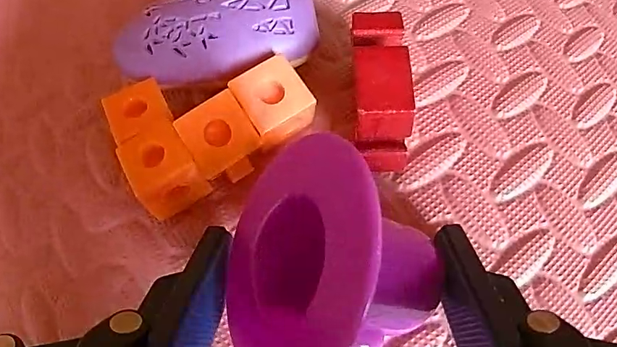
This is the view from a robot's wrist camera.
Find the wide round flange and give the pixel. Answer "null" if you can't see it.

(305, 264)

How long is the red wooden notched block in reality in cm? Answer "null" if you can't see it.

Approximately 4.8 centimeters

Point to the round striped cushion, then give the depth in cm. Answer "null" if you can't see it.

null

